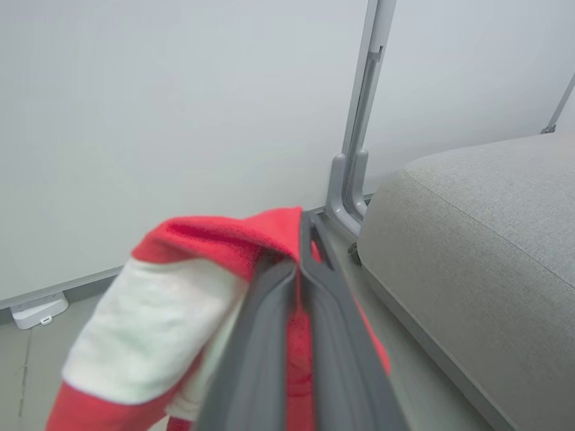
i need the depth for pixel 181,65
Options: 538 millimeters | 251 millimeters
538 millimeters
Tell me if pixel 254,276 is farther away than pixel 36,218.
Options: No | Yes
No
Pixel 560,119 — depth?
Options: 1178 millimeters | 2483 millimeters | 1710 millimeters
1178 millimeters
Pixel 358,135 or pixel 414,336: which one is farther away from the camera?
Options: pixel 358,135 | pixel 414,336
pixel 358,135
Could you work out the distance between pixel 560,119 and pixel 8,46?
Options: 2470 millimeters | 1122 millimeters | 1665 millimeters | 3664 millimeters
1665 millimeters
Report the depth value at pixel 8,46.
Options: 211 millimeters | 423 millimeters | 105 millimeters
423 millimeters
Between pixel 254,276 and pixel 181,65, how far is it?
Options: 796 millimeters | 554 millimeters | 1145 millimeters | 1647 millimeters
554 millimeters
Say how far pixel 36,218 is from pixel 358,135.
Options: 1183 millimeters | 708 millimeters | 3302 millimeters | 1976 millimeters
708 millimeters
